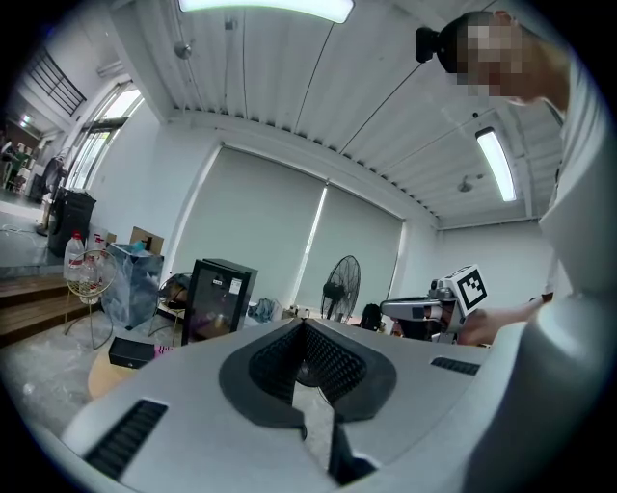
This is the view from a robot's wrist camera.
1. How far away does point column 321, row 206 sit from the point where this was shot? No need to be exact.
2.2 m
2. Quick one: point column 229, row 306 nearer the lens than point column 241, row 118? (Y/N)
Y
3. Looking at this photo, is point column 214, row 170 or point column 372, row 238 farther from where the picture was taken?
point column 372, row 238
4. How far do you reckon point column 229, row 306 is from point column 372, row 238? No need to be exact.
2.3 m
